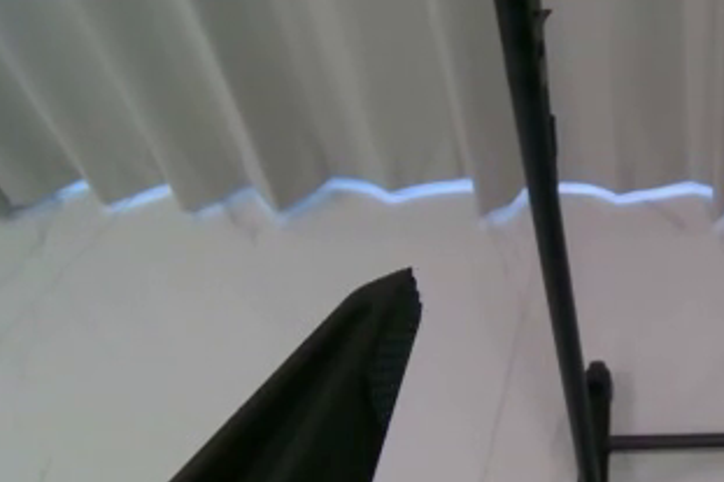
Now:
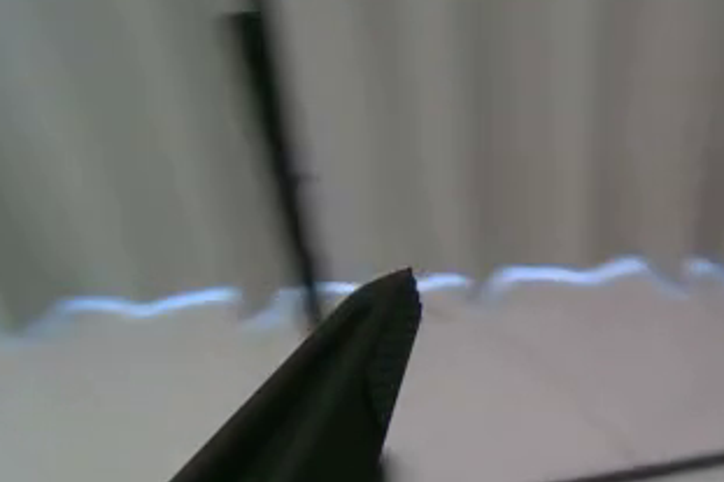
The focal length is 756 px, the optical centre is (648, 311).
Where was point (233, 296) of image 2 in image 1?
[477, 190]
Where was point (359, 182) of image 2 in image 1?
[609, 73]
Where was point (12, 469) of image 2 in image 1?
[270, 336]
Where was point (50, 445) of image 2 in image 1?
[301, 318]
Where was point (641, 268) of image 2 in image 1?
out of view
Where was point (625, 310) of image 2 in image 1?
out of view
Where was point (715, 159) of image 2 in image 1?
out of view
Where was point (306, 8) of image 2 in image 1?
out of view
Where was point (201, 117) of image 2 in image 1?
out of view
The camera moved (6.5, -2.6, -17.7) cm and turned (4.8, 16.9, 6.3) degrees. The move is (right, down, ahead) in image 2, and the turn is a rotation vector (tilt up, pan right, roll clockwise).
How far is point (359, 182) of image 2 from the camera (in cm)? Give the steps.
In image 1: (609, 73)
Lens distortion: small
Without the rotation = (609, 73) rotated by (-4.8, -16.9, -6.3) degrees = (355, 147)
Parallax in y = 147 - 182 = -35 px
Pixels from centre = 147 - 311 = -164 px
Depth = (focal length * move down - pixels from centre * move ahead) / parallax = (756 * (-2.6) - (-164) * (-17.7)) / (-35) = (-1965.6 - 2902.8) / (-35) = -4868.4 / (-35) = 139.1 cm
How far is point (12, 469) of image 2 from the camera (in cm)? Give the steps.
In image 1: (270, 336)
Lens distortion: too large to triangulate
Depth ~ 111.2 cm
